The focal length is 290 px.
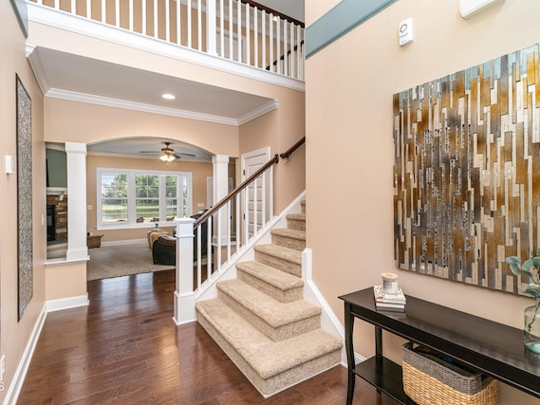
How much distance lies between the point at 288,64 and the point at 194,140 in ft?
6.07

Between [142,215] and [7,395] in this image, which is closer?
[7,395]

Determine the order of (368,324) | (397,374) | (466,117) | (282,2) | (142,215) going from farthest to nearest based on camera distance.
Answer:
1. (142,215)
2. (282,2)
3. (368,324)
4. (397,374)
5. (466,117)

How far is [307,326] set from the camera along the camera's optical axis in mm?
2414

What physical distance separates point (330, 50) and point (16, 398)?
346 cm

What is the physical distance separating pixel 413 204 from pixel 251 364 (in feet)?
5.12

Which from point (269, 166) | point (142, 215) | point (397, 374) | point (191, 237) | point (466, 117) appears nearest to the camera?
point (466, 117)

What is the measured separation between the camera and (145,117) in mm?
4039

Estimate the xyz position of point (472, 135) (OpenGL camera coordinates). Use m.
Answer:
(1.07, 0.36, -1.49)

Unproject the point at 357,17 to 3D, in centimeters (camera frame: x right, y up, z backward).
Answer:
(67, 142, -218)

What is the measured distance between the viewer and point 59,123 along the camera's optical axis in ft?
11.6

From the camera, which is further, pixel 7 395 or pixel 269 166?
pixel 269 166

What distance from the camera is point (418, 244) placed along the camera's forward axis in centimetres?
175

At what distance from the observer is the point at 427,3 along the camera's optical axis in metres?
1.72

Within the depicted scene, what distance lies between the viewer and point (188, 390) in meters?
2.00

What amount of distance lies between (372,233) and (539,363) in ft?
3.63

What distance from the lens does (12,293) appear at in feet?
6.49

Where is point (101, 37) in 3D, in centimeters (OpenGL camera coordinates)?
(-162, 158, -277)

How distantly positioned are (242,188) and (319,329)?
67.8 inches

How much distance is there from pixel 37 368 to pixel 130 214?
270 inches

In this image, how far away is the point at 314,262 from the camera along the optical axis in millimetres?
2593

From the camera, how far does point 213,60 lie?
3345 millimetres

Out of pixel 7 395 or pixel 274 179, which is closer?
pixel 7 395
